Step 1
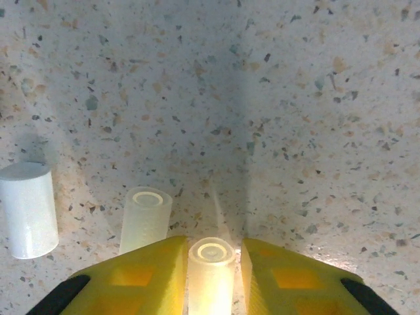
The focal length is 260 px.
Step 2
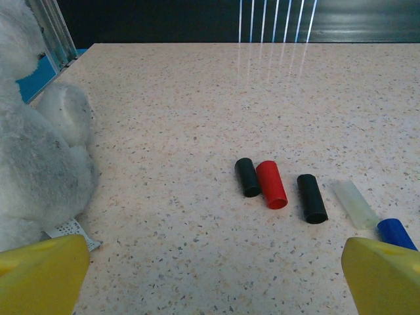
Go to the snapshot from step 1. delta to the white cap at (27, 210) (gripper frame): Left: 6.2 centimeters, up: 1.8 centimeters, back: 0.1 centimeters.
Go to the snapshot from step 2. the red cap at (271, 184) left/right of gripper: Right.
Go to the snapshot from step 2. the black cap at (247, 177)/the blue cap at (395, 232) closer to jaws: The black cap.
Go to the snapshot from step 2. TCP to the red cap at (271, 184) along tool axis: 9.8 centimeters.
